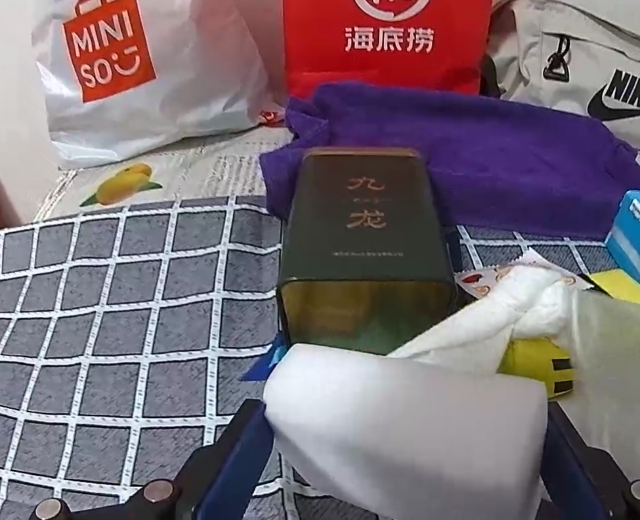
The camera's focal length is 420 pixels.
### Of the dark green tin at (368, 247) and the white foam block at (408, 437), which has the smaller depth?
the white foam block

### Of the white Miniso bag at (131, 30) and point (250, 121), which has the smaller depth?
the white Miniso bag at (131, 30)

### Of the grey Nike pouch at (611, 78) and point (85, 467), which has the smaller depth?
point (85, 467)

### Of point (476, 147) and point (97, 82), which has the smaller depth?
point (97, 82)

